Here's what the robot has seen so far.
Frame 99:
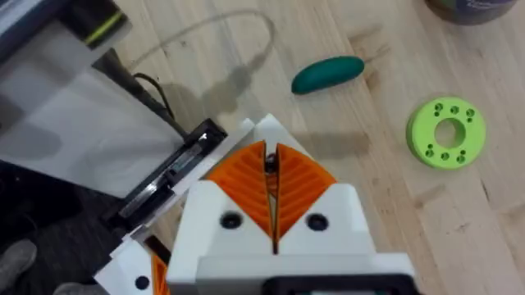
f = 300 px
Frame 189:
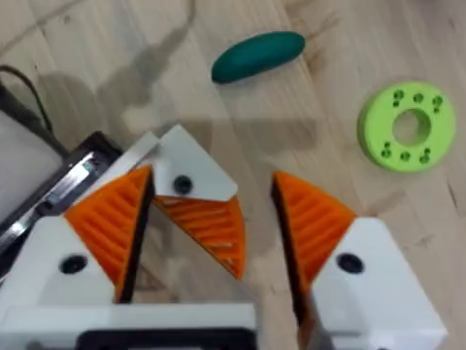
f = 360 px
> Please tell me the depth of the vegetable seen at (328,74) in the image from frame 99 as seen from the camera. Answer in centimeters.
35.5 cm
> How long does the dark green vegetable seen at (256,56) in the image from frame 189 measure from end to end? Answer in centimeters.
9.1 cm
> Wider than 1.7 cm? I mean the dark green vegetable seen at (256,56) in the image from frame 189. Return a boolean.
True
